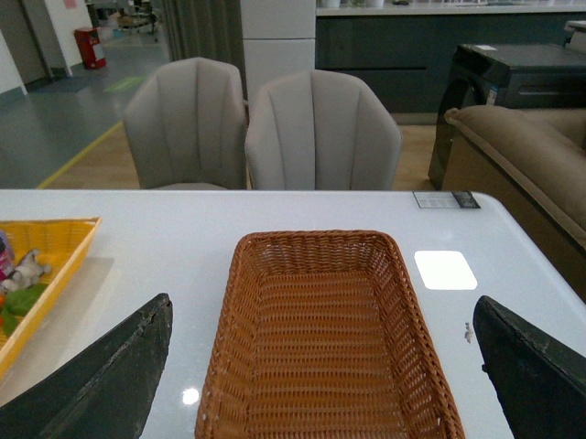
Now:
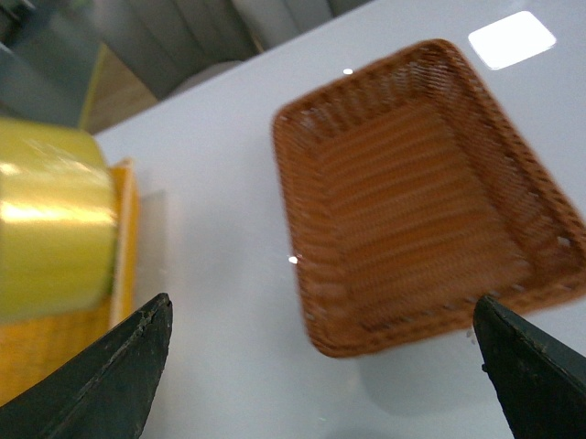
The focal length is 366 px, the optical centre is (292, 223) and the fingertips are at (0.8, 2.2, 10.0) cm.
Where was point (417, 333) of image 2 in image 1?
out of view
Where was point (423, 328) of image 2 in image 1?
out of view
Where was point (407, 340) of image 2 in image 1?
out of view
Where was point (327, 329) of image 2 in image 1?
[214, 436]
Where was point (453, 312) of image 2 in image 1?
out of view
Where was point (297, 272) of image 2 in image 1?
[209, 371]
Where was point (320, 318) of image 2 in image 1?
[212, 422]
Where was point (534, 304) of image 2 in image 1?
out of view
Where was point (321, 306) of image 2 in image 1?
[217, 413]
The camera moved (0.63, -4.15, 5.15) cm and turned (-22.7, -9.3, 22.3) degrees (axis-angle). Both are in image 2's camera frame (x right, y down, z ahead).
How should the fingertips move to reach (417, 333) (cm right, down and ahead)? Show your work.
Same point in image 1: out of view, so can't triangulate
Depth ≈ 30.2 cm
Right of the camera = (x − centre x) × depth ÷ focal length = (417 − 292) × 30.2 ÷ 366 = 10.3 cm
Down from the camera = (y − centre y) × depth ÷ focal length = (333 − 223) × 30.2 ÷ 366 = 9.1 cm
From the fingertips = (right, down, depth) − fingertips = (10.3, 9.1, 30.2) − (0.8, 2.2, 10.0) = (9.5, 6.9, 20.2) cm
Between the fingers? no
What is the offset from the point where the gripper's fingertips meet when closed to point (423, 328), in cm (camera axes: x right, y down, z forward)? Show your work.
Same point in image 1: out of view, so can't triangulate
Depth ≈ 30.1 cm
Right of the camera = (x − centre x) × depth ÷ focal length = (423 − 292) × 30.1 ÷ 366 = 10.8 cm
Down from the camera = (y − centre y) × depth ÷ focal length = (328 − 223) × 30.1 ÷ 366 = 8.6 cm
From the fingertips = (right, down, depth) − fingertips = (10.8, 8.6, 30.1) − (0.8, 2.2, 10.0) = (10.0, 6.4, 20.1) cm
Between the fingers? no
